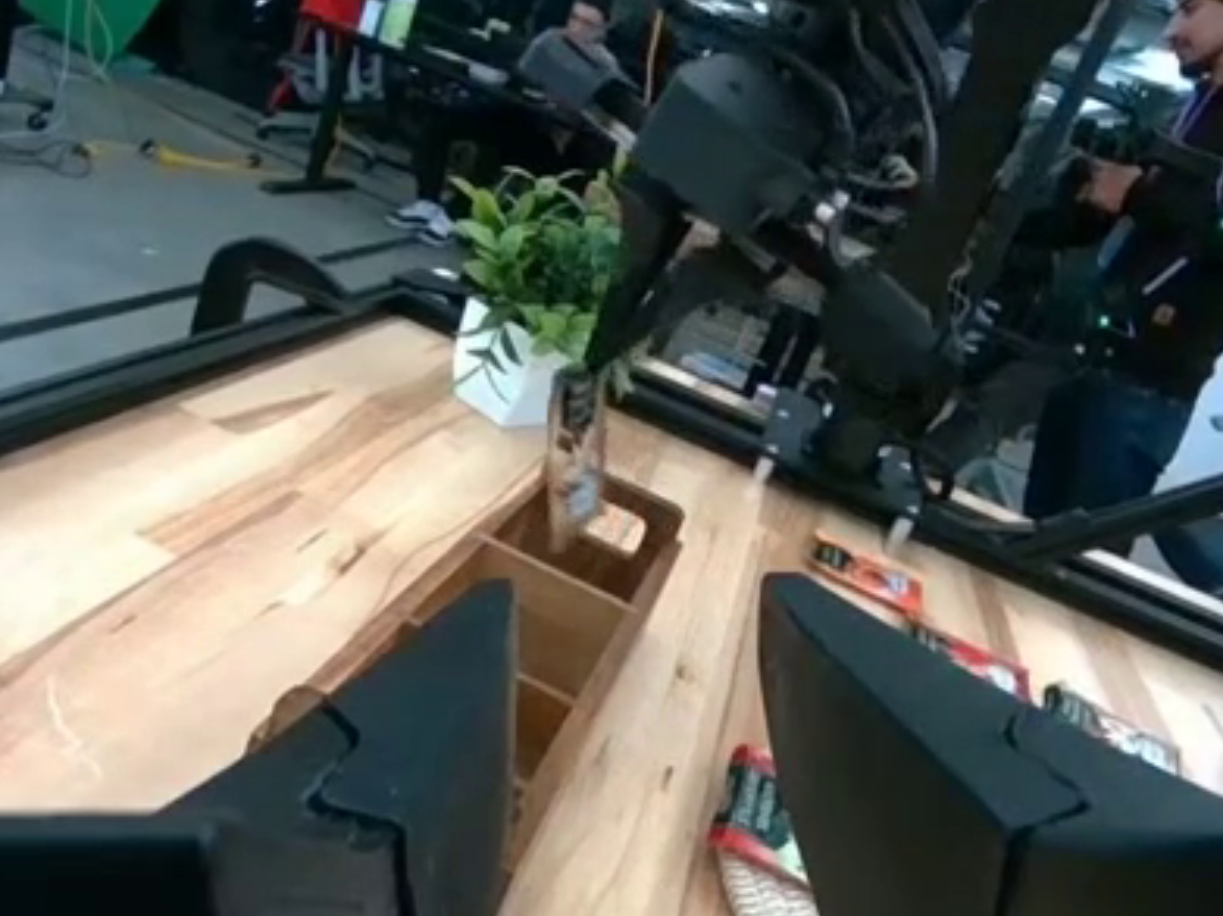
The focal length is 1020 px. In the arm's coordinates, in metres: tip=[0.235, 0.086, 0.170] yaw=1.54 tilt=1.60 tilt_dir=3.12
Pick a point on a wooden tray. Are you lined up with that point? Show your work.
Wooden tray: pixel (586, 592)
Going straight down, the gripper lands: below the picture
Offset right in the picture: about 0.043 m
Offset up in the picture: about 0.264 m
Picture right, in the arm's axes = (cos(yaw), sin(yaw)) = (cos(1.54), sin(1.54)) = (0.031, 1.000)
Picture up, in the arm's axes = (-sin(yaw), cos(yaw)) = (-1.000, 0.031)
Move = offset right * picture right + offset up * picture up = 0.043 * (0.031, 1.000) + 0.264 * (-1.000, 0.031) = (-0.263, 0.051) m
Goal = tip + move = (0.235, 0.086) + (-0.263, 0.051) = (-0.028, 0.137) m
Distance to move = sqrt((-0.263)^2 + 0.051^2) = 0.268 m
Lined up (within 0.02 m)? 0.268 >= 0.02, so no
